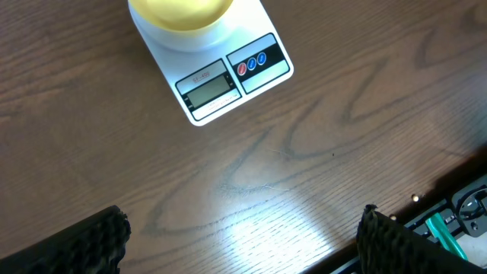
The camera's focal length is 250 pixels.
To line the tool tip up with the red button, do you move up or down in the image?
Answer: up
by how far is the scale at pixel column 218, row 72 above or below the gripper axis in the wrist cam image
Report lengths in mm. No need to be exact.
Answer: up 8
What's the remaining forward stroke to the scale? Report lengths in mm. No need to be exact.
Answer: 243
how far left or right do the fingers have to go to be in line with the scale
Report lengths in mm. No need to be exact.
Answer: left 33
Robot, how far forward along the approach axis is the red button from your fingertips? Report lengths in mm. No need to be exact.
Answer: 250
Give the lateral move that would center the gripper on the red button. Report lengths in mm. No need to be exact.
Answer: left 4
